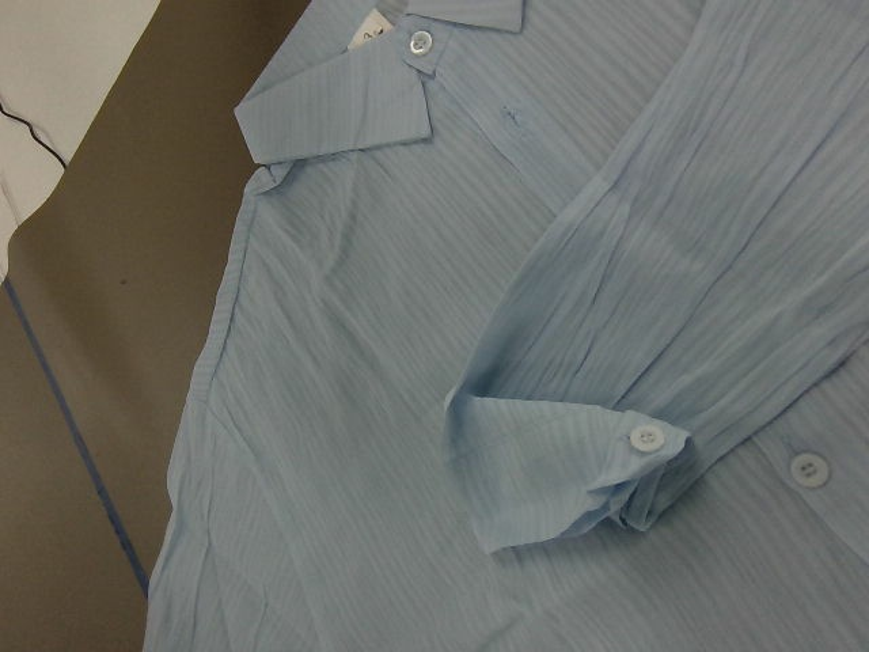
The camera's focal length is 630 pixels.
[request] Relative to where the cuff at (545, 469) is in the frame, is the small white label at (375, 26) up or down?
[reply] up
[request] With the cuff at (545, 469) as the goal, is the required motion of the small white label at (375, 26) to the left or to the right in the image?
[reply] right
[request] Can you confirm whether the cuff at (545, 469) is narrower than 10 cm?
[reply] yes
